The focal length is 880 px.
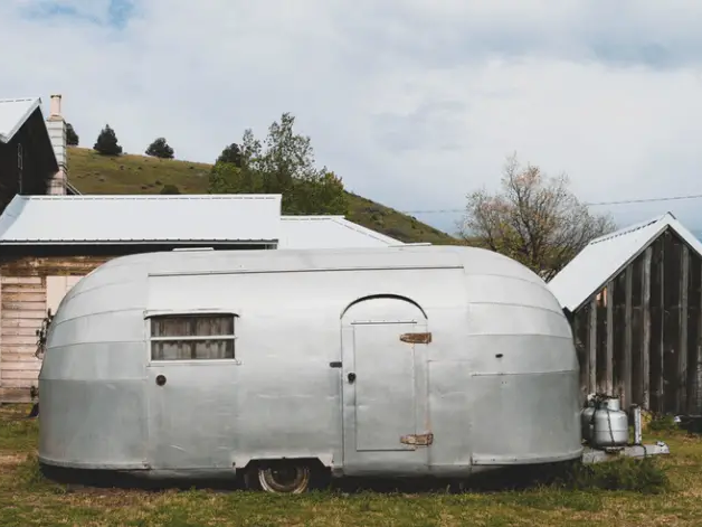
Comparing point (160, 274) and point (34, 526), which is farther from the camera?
point (160, 274)

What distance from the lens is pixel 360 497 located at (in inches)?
383

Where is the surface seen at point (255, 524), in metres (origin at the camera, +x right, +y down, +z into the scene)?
(-0.93, 2.52, 8.52)

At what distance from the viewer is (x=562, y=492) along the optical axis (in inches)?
392

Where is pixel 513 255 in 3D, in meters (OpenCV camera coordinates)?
(10.07, -0.48, 54.56)

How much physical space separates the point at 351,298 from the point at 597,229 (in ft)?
184

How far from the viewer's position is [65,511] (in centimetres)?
911

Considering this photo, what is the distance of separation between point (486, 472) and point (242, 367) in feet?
9.80

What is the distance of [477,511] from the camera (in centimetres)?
902

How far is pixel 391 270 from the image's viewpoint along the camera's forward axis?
401 inches

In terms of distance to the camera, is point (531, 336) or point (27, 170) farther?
point (27, 170)

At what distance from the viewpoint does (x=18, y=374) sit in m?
20.3

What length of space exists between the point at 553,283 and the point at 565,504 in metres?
12.4

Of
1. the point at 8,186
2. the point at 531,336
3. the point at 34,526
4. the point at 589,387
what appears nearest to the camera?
the point at 34,526

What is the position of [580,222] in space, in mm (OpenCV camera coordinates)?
(15516, -2794, 59558)

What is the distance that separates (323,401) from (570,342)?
10.3 ft

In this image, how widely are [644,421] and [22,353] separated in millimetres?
13699

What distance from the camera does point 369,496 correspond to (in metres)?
9.80

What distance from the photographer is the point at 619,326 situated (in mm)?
16999

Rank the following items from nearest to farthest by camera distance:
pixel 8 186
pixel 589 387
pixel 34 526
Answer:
pixel 34 526, pixel 589 387, pixel 8 186

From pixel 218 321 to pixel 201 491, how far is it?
1939 millimetres

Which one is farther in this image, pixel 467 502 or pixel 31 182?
pixel 31 182

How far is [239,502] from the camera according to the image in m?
9.39
